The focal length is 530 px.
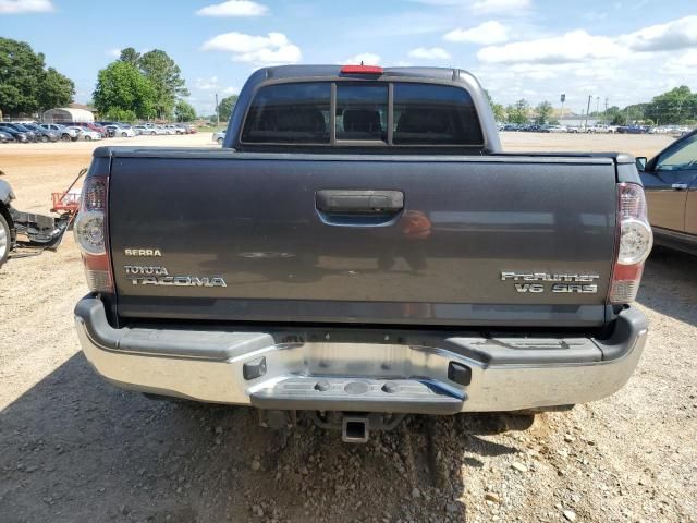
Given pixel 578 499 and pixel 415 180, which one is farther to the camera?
pixel 578 499

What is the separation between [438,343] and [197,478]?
1534 mm

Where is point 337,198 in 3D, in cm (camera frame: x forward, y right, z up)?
(221, -5, 26)

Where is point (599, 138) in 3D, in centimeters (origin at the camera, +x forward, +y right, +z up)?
(6169, 2943, 1437)

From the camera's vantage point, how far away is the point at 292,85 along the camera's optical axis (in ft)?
12.2

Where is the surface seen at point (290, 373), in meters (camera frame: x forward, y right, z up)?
(2.38, -0.26, -0.51)

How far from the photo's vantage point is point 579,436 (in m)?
3.22

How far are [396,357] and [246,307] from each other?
0.71m

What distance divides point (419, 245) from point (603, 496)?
5.57ft

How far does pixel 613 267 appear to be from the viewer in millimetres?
2215

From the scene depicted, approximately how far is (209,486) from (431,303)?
1.56 metres

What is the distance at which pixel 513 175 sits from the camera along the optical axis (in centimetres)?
218

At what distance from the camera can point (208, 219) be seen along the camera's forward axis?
2.25 meters

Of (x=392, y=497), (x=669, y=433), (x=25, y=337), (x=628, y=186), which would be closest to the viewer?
(x=628, y=186)

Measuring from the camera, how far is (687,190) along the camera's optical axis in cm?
593

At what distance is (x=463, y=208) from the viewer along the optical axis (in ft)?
7.18

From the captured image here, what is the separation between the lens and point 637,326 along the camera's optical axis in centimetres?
224

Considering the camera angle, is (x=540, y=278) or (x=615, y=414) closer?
(x=540, y=278)

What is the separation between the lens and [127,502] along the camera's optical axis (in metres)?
2.65

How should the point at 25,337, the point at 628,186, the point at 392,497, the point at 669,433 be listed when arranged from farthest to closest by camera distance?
1. the point at 25,337
2. the point at 669,433
3. the point at 392,497
4. the point at 628,186

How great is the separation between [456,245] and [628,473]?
1767mm

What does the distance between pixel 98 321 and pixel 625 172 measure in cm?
235
